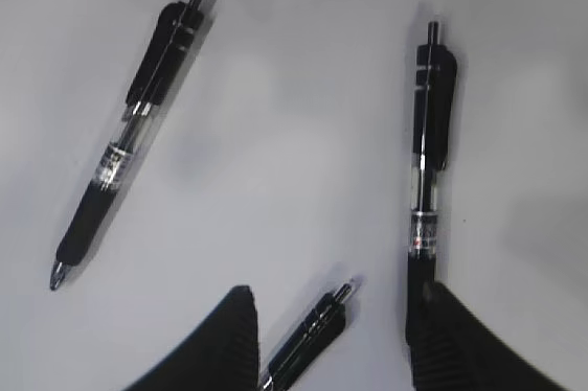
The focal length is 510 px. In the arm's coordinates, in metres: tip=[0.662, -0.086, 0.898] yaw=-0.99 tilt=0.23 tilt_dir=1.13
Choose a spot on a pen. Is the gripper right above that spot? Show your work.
Pen: at (180, 20)
Spot straight below the gripper: (356, 196)
Offset right in the picture ≈ -0.072 m
Offset up in the picture ≈ 0.071 m
Picture right, in the arm's axes = (cos(yaw), sin(yaw)) = (cos(-0.99), sin(-0.99)) = (0.549, -0.836)
Picture up, in the arm's axes = (-sin(yaw), cos(yaw)) = (0.836, 0.549)
Move = offset right × picture right + offset up × picture up = -0.072 × (0.549, -0.836) + 0.071 × (0.836, 0.549) = (0.020, 0.099) m
New position = tip + move = (0.662, -0.086) + (0.020, 0.099) = (0.682, 0.013) m
Distance to move = √(0.020² + 0.099²) = 0.101 m
Lined up (within 0.02 m)? 0.101 ≥ 0.02, so no
